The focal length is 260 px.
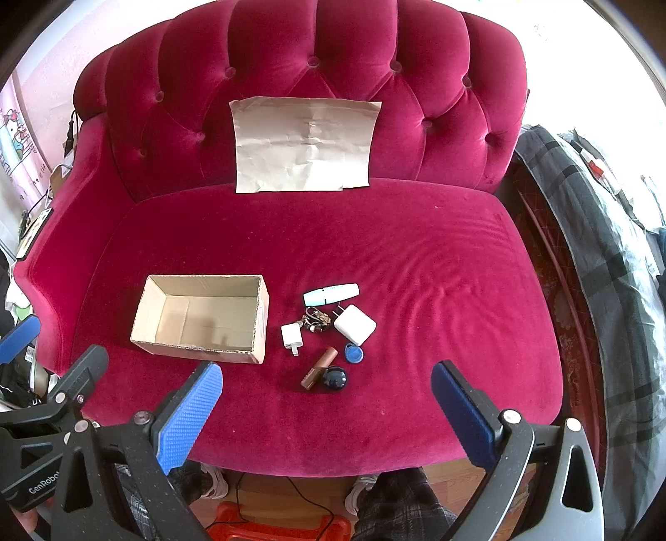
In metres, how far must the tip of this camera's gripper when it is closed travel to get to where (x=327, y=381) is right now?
0.22

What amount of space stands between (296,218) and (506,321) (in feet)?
1.41

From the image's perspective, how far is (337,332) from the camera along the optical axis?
0.37 metres

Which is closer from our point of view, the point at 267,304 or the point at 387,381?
the point at 387,381

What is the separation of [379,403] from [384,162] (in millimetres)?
500

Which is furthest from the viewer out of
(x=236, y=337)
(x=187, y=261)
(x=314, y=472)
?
(x=187, y=261)

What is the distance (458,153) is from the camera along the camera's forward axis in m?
0.48

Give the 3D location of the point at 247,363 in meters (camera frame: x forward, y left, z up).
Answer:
(0.347, 0.118, -0.112)

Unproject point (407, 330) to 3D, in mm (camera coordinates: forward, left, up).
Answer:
(363, -115, -66)

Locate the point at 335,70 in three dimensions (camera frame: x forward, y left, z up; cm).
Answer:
(38.0, -1.2, 43.1)

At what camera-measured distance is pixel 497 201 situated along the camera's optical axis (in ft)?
1.72

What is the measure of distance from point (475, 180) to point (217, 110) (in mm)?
646

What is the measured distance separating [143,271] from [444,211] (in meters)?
0.65

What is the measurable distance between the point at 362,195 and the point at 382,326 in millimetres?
288

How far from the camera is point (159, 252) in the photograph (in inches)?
17.94

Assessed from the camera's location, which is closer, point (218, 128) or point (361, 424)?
point (361, 424)

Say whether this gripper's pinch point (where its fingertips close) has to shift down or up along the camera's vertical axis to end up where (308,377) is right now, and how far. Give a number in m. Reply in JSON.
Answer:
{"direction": "down", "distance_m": 0.089}

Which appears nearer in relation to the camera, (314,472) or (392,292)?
(314,472)

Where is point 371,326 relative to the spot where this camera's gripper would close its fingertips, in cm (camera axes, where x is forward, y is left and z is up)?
(24.1, -6.0, -2.2)

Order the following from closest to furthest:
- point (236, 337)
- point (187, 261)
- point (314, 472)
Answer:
1. point (314, 472)
2. point (236, 337)
3. point (187, 261)

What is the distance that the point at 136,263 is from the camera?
0.45m

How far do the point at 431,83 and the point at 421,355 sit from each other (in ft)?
1.71

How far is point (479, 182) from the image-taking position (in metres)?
0.53

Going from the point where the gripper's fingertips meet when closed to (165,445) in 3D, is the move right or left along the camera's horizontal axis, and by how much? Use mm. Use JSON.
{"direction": "left", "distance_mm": 54}

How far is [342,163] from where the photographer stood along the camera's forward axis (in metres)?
0.53

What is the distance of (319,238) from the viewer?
45.7cm

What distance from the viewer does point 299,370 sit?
0.34 meters
